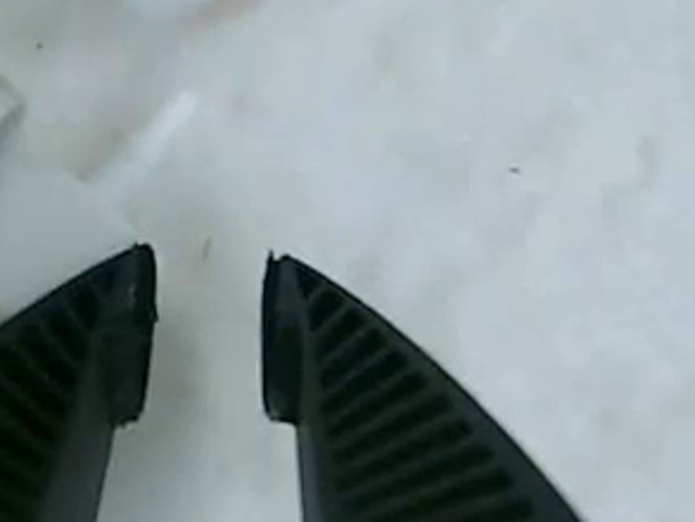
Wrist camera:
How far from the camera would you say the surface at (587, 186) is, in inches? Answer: 5.9 inches
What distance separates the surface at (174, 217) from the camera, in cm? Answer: 14.1 centimeters
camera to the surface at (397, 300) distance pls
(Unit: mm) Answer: 146 millimeters
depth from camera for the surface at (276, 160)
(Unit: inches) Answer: 5.6 inches
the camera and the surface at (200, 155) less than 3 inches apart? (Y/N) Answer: N
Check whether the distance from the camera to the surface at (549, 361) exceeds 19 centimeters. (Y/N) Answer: N
